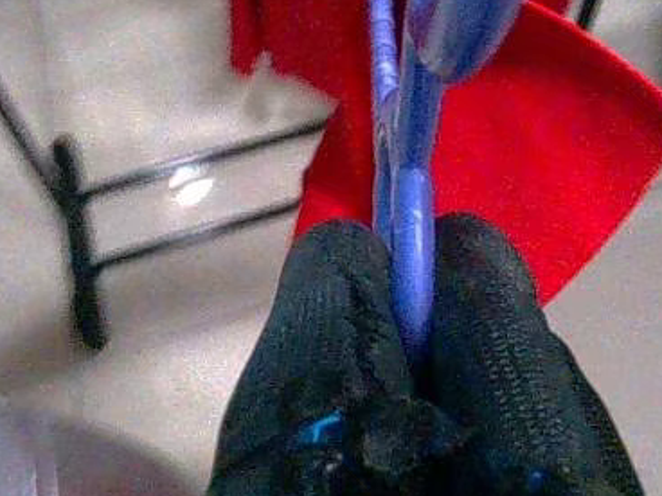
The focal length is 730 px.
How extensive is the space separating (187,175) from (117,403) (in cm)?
37.8

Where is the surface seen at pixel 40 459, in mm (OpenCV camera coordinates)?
(-149, 107, 377)

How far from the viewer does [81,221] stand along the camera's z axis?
41.08 inches

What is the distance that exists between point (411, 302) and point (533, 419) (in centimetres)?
1.8

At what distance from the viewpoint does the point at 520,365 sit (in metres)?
0.07

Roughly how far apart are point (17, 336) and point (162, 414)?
236 mm

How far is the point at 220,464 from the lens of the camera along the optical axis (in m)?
0.06

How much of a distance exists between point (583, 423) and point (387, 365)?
17 mm

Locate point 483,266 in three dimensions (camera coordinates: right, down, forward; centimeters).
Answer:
(1.6, 0.2, 7.6)

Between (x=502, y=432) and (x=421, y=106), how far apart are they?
3.5 cm

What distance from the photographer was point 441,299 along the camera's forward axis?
0.08 metres

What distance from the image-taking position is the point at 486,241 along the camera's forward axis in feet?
0.26

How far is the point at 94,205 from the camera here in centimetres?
109.4

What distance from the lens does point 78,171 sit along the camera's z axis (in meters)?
1.12

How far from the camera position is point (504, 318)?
0.07 meters

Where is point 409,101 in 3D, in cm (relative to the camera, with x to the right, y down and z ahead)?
(0.8, -1.6, 7.7)

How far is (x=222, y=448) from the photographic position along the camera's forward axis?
0.07 meters
